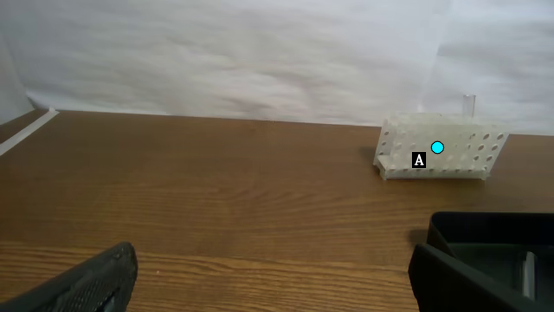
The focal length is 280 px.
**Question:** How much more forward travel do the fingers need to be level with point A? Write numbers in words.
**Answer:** Thirty-four centimetres

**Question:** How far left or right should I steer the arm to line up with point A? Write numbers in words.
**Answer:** Twenty-four centimetres right

